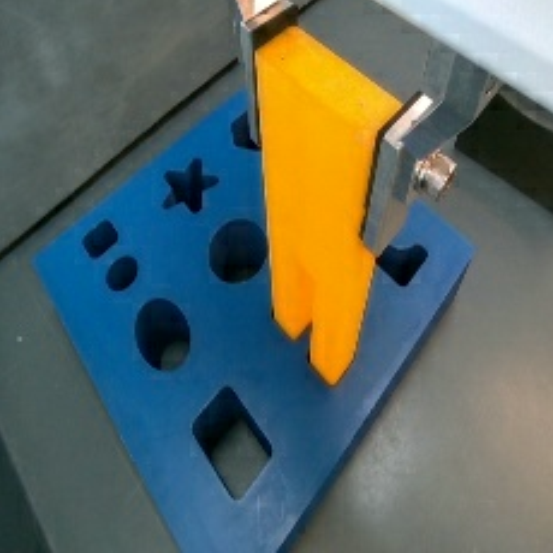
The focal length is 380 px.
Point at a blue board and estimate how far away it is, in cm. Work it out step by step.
Location: (174, 260)
Edges: (72, 227), (368, 420)
Size in the image = sqrt((368 - 72)^2 + (420 - 227)^2) = 353 px
True size: about 23.9 cm
Depth = focal length * true size / size in the image = 380 * 23.9 / 353 = 25.7 cm
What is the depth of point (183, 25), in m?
0.411
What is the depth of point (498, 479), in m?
0.242
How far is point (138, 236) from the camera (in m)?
0.279
